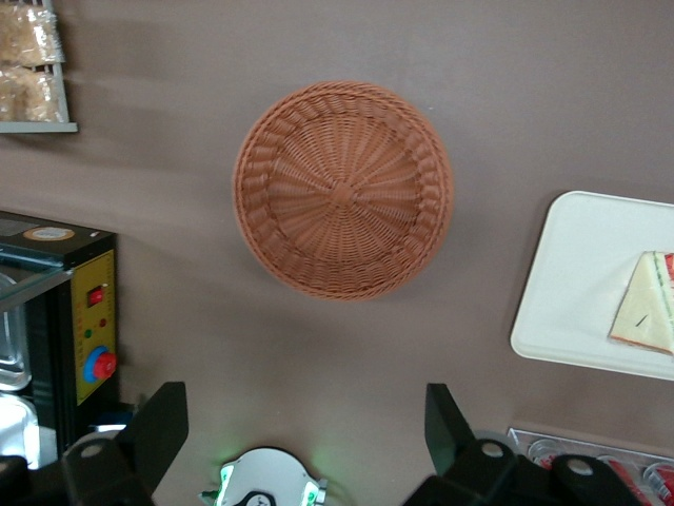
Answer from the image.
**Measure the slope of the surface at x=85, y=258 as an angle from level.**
89 degrees

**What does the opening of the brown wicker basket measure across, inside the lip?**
27.4 cm

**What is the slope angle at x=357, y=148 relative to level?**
2 degrees

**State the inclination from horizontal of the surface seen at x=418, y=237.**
56 degrees

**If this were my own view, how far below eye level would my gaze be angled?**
72 degrees

